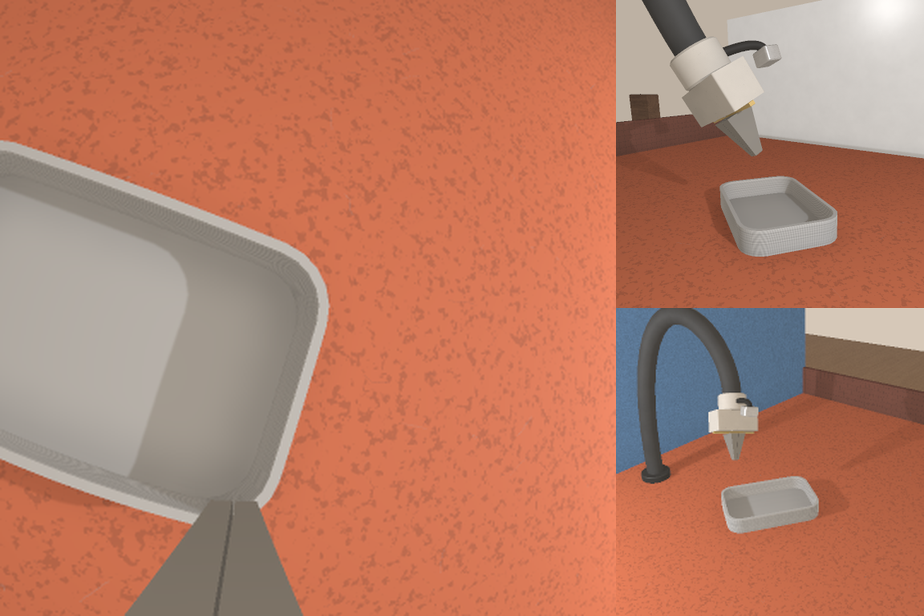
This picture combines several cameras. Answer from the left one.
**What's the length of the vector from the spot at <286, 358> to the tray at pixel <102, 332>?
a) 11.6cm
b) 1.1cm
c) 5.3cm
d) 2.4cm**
a

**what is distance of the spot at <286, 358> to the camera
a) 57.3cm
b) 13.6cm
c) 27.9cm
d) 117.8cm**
c

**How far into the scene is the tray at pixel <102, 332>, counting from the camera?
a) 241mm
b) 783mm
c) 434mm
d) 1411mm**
a

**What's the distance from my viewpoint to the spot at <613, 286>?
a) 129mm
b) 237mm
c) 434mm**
c

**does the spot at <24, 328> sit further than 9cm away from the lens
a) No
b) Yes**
b

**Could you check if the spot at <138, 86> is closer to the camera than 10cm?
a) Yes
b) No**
b

